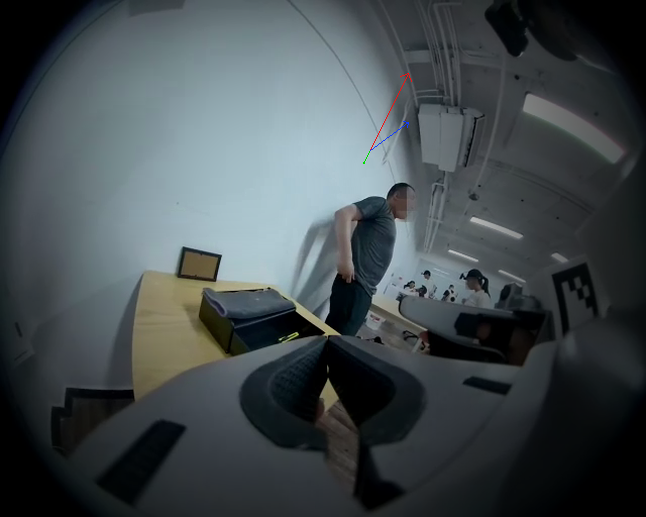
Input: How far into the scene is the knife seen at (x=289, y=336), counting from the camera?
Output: 42.8 cm.
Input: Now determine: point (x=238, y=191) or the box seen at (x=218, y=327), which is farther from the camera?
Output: Point (x=238, y=191).
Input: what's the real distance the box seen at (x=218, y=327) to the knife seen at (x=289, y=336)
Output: 21.4 cm.
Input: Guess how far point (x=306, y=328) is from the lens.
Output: 45.6 cm.
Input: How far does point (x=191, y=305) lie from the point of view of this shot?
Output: 33.8 cm.
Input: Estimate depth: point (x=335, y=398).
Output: 27.0 cm.
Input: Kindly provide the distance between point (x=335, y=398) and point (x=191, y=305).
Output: 44.4 cm.
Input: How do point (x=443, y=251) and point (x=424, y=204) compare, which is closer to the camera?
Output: Point (x=424, y=204).
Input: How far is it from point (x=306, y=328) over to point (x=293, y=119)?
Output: 87.0 cm.
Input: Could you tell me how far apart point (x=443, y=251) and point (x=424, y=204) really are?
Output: 218.8 cm.
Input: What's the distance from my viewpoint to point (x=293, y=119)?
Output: 54.6 cm.
